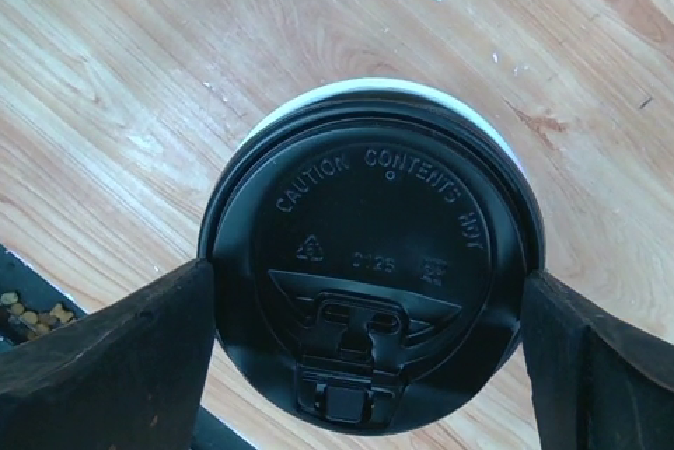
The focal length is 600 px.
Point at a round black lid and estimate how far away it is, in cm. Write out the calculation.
Pixel: (370, 233)
Endpoints: (248, 378), (494, 132)
Span in pixels = √((494 − 248)² + (378 − 132)²) = 348 px
Actual span ≈ 8.8 cm
Distance = focal length × actual span / span in pixels = 600 × 8.8 / 348 = 15.2 cm
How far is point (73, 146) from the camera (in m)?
0.27
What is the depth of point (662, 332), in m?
0.28
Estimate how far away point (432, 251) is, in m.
0.15
